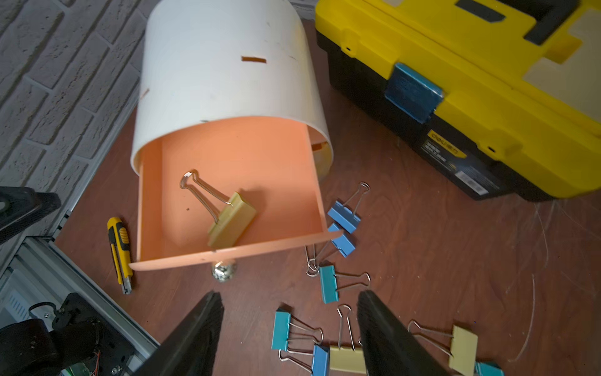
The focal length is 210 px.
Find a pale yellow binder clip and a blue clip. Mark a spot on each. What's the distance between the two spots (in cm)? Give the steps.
Pale yellow binder clip: at (234, 218), depth: about 20.6 cm
Blue clip: at (345, 217), depth: about 36.0 cm
Gap across the image: about 14.9 cm
Depth gap = 36.0 - 20.6 = 15.4 cm
Straight-line distance = sqrt(gap across the image^2 + depth gap^2) = sqrt(14.9^2 + 15.4^2) = 21.4 cm
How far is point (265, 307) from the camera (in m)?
0.368
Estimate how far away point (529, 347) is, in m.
0.292
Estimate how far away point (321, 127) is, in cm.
20.2
